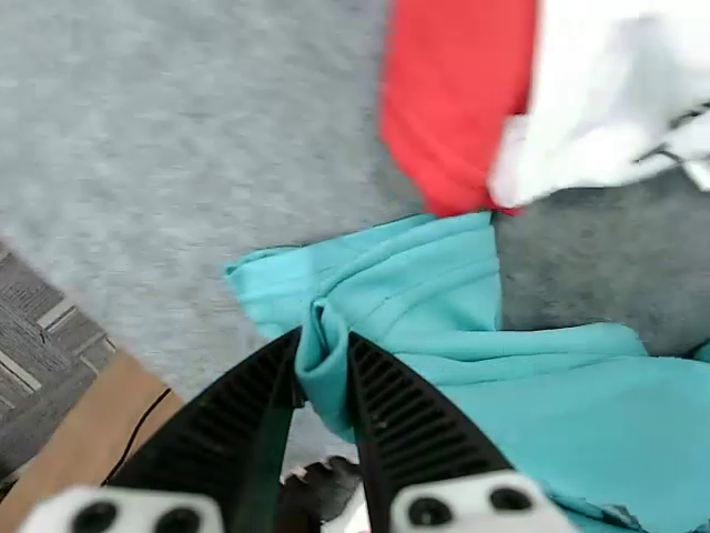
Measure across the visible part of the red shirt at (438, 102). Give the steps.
Physical size ~ 5.1 cm
Opposite edges: (381, 96), (522, 112)
Apparent size = sqrt((522 - 381)**2 + (112 - 96)**2) = 142 px
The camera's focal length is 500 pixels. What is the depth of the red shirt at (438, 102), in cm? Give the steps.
Depth = focal length * physical size / apparent size = 500 * 5.1 / 142 = 18.0 cm
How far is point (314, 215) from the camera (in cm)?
21.5
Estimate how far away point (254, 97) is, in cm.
19.5
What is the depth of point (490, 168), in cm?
18.1
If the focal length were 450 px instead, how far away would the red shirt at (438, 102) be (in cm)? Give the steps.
Depth = focal length * physical size / apparent size = 450 * 5.1 / 142 = 16.2 cm
